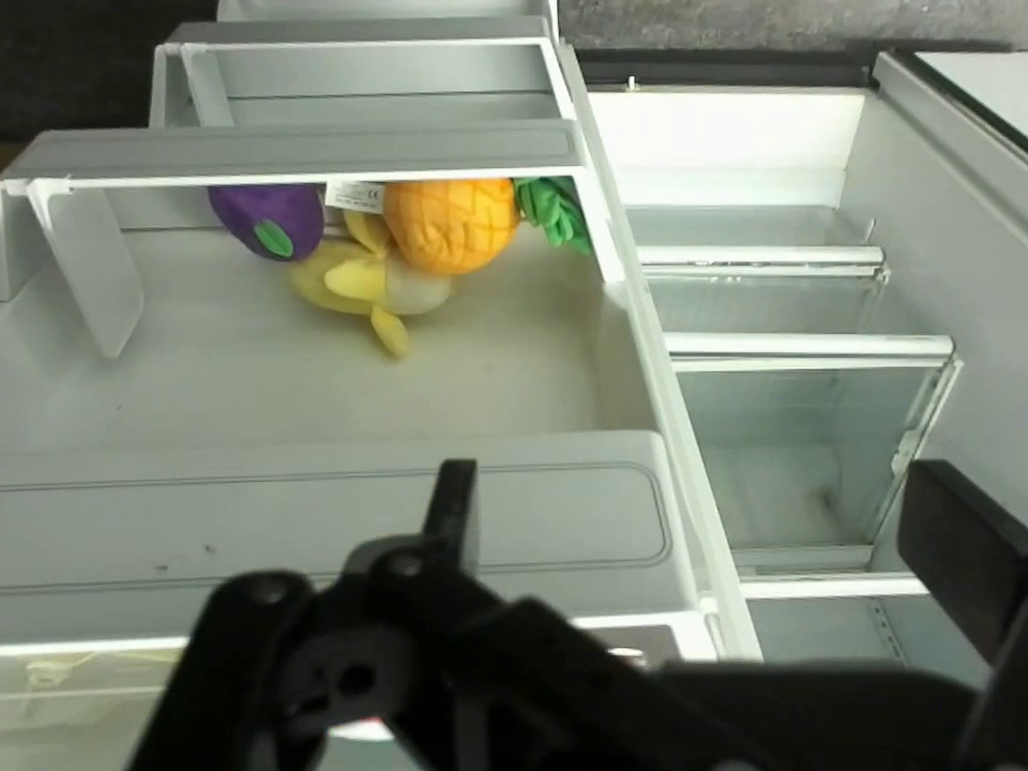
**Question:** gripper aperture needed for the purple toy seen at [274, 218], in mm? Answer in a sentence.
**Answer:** The real width of the purple toy seen at [274, 218] is roughly 71mm.

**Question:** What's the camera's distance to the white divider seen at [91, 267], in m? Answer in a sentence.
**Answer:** Seen from the camera, the white divider seen at [91, 267] lies at a depth of 0.551m.

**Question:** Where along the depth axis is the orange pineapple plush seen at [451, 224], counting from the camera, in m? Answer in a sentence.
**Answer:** The distance between the lens and the orange pineapple plush seen at [451, 224] is 0.528m.

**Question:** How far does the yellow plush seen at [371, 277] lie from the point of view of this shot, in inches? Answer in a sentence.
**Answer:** The yellow plush seen at [371, 277] is at a depth of 23.1in.

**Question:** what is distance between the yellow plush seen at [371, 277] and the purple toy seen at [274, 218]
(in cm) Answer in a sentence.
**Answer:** In the real scene, the yellow plush seen at [371, 277] and the purple toy seen at [274, 218] are separated by 7.9cm, point to point.

